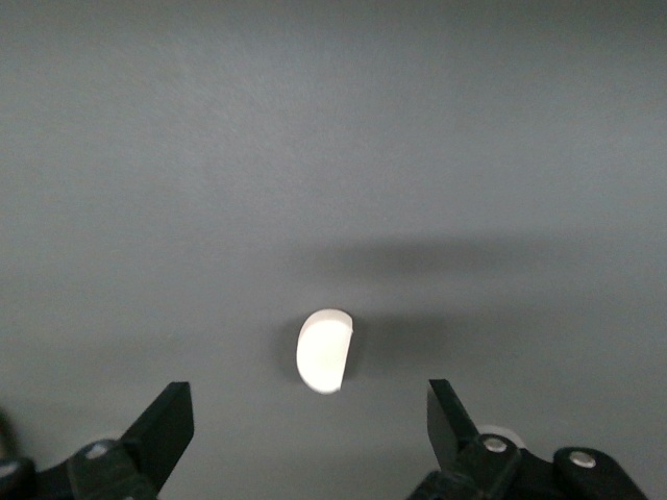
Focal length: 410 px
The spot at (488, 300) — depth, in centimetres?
about 34.9 cm
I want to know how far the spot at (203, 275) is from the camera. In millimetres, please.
about 343 mm
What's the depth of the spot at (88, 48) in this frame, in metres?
about 0.310 m
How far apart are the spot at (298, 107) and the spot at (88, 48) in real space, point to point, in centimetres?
about 16.8 cm
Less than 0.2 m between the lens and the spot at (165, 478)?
yes
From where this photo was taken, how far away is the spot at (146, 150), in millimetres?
about 324 mm
